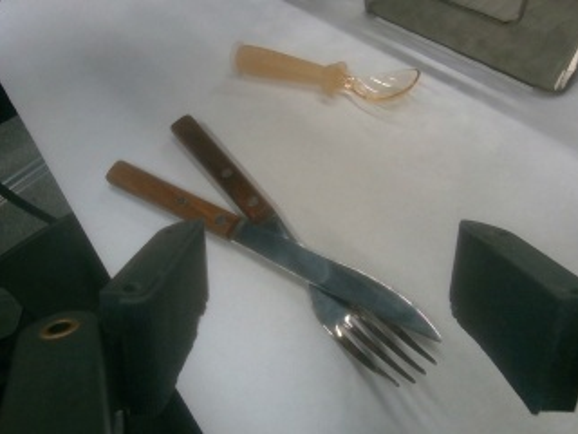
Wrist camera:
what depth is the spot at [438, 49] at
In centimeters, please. Depth: 25.4 cm.
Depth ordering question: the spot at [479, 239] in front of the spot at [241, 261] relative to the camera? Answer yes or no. Yes
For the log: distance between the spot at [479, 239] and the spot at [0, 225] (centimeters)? The distance is about 141.1 cm.
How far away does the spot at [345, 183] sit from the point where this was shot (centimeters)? 21.3 cm, roughly.
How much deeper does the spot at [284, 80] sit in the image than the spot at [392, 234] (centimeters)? It's 7.3 cm farther away.
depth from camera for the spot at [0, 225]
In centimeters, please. The camera is 117.3 cm from the spot at [0, 225].
